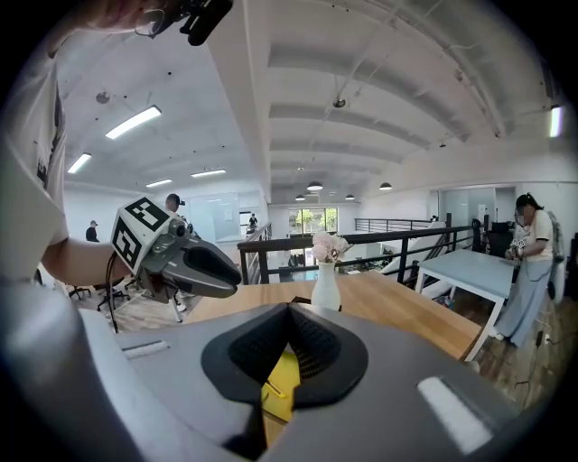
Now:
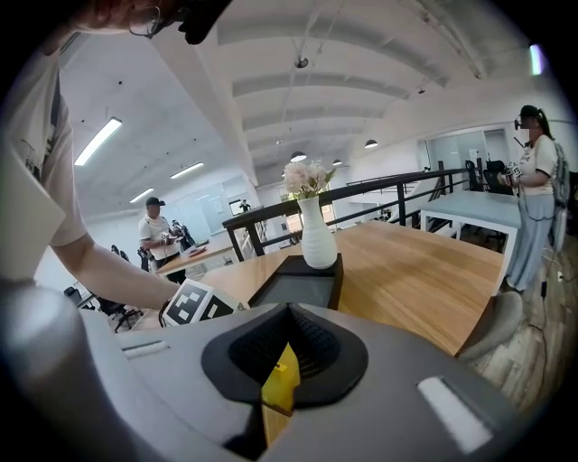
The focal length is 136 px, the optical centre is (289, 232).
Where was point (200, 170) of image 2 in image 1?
[220, 175]
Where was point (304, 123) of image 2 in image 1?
[327, 155]
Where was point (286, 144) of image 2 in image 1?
[306, 171]
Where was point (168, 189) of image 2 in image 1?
[185, 184]
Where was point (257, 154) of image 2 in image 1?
[277, 174]
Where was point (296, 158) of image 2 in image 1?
[313, 188]
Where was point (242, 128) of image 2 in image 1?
[269, 147]
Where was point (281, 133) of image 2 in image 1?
[303, 160]
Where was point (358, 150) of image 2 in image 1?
[373, 190]
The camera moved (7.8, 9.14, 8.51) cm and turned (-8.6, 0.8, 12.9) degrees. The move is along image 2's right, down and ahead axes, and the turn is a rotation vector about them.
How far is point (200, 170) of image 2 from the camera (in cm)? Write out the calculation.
Match in image 1: (220, 175)
Lens distortion: too large to triangulate
Estimated depth ≈ 448.4 cm
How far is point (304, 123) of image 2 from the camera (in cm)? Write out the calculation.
Match in image 1: (327, 155)
Lens distortion: too large to triangulate
Estimated depth ≈ 414.6 cm
